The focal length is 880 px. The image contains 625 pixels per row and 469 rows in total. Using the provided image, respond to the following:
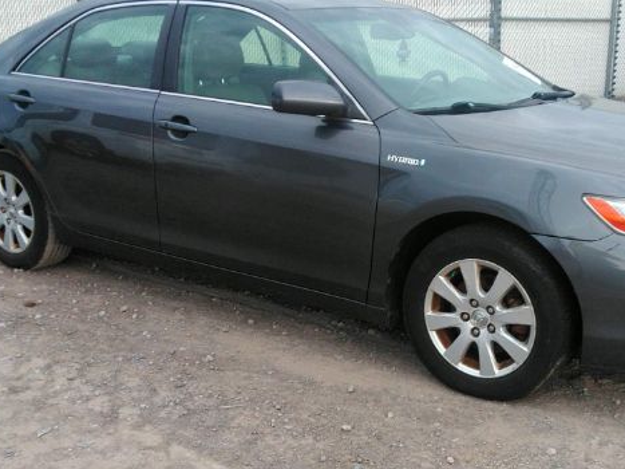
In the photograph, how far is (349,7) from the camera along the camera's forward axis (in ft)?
15.2

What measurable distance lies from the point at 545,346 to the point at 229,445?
1304 millimetres

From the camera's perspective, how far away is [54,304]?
4971 millimetres

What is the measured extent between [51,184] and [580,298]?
309 cm

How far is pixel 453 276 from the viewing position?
3.70m

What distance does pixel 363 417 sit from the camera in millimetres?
3576

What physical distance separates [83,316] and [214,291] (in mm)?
767

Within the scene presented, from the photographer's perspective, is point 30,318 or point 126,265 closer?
point 30,318

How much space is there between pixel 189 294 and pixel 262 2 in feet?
5.62

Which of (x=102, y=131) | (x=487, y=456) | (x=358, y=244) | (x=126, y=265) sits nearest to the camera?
(x=487, y=456)

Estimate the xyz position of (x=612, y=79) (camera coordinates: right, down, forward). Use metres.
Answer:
(4.76, -2.45, 13.79)

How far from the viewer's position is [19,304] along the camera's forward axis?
16.3 ft

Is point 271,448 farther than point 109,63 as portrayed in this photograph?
No

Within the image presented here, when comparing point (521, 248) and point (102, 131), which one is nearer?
point (521, 248)

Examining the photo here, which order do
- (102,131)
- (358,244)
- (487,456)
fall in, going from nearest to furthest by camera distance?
(487,456) → (358,244) → (102,131)

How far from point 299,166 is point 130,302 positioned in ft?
5.07

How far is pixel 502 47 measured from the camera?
1260 cm

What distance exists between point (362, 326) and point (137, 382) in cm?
124

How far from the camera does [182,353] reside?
14.0 feet

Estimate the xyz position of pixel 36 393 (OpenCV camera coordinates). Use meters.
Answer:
(-1.21, 0.70, 3.87)

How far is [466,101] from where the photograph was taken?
416 centimetres

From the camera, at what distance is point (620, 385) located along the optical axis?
381cm

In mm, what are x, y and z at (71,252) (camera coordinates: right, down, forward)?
(-1527, 118, 5645)
